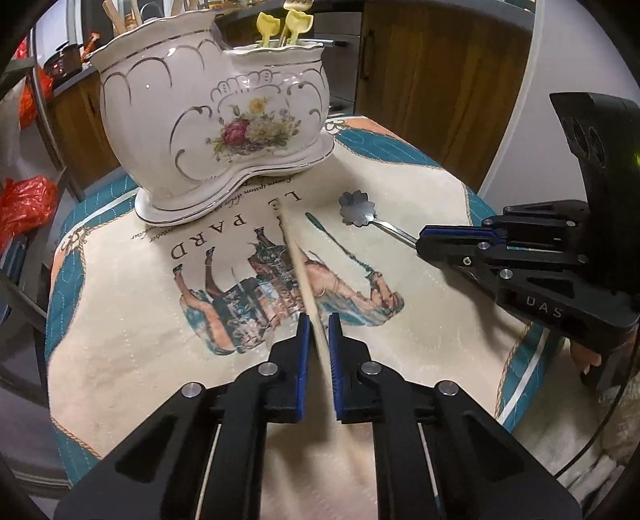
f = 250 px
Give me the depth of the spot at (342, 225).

around 17.7 centimeters

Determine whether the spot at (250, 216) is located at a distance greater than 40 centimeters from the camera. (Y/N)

N

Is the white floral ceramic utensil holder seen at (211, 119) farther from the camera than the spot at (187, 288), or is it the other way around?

the spot at (187, 288)

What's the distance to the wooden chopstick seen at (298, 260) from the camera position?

around 15.6 centimeters

